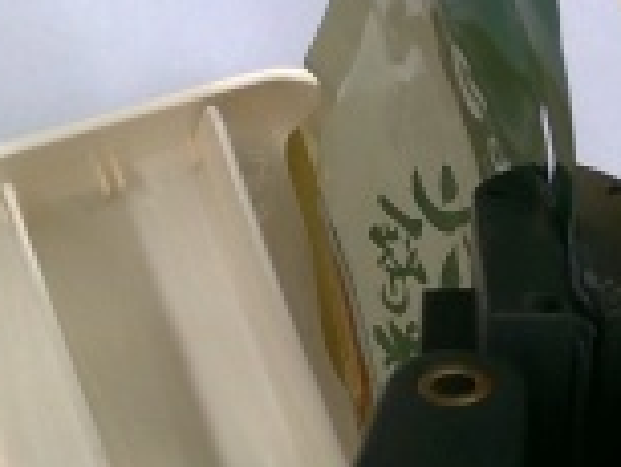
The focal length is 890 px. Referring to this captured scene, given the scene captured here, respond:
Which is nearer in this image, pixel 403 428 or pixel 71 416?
pixel 403 428

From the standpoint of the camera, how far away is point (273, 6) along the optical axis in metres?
0.28

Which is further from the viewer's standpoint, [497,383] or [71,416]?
[71,416]

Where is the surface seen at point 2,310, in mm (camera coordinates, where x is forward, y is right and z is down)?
(255, -80, 20)

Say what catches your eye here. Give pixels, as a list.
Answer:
- pouch (448, 99)

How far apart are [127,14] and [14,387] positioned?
110 millimetres

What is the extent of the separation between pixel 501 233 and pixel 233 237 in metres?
0.18

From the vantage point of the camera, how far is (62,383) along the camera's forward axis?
0.844 feet

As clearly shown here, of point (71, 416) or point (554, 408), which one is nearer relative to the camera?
point (554, 408)

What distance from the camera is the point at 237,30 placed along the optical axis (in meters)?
0.28

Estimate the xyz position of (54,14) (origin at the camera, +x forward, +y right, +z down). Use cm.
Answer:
(26.7, -7.2, -6.3)

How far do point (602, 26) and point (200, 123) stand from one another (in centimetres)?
15.9

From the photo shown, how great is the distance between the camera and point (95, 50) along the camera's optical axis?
10.59 inches

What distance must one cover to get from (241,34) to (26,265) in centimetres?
9.2

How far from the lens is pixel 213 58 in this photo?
0.28 metres

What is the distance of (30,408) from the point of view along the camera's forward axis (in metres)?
0.26

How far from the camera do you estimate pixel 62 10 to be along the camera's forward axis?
0.27 m

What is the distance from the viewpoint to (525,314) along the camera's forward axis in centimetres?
7.7
